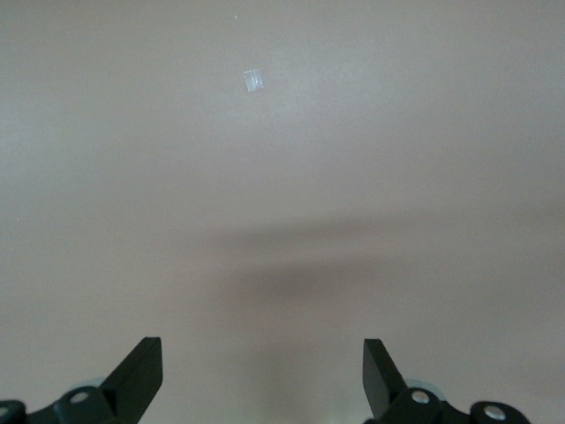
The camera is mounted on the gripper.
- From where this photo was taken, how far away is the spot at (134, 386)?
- Depth: 4.8 inches.
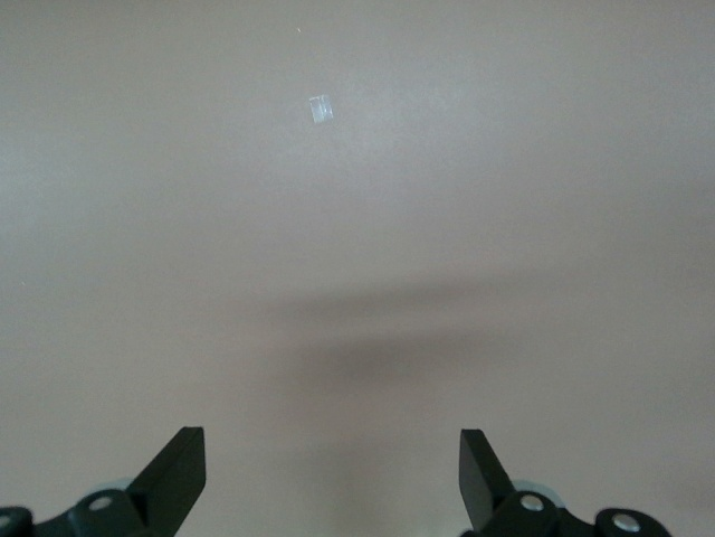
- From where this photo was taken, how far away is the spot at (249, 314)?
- Depth: 22.9 inches.
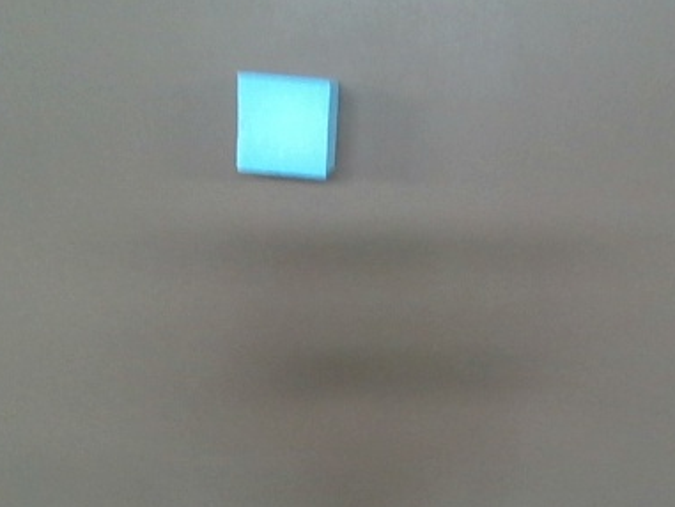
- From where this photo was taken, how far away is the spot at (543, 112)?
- Depth: 19.4 inches.
